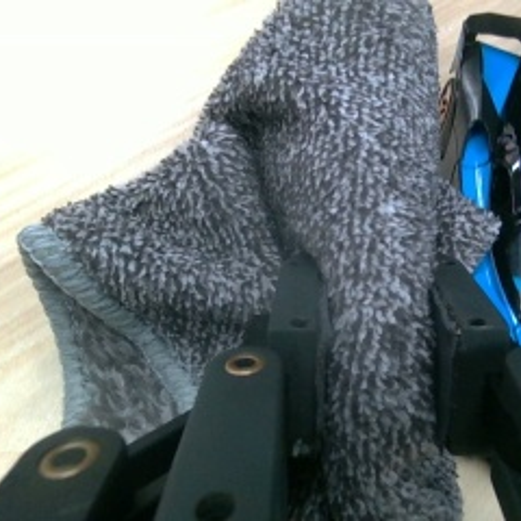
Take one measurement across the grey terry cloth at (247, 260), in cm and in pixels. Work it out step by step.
Actual size ≈ 9.4 cm
Edge pixels: (24, 260), (476, 260)
Apparent size = 476 − 24 = 452 px
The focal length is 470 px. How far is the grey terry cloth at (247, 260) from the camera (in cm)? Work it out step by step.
Depth = focal length × actual size ÷ apparent size = 470 × 9.4 ÷ 452 = 9.8 cm
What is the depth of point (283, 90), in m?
0.096
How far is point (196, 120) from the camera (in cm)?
16.3
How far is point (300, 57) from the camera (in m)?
0.098
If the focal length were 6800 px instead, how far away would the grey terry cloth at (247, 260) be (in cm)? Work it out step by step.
Depth = focal length × actual size ÷ apparent size = 6800 × 9.4 ÷ 452 = 141.4 cm
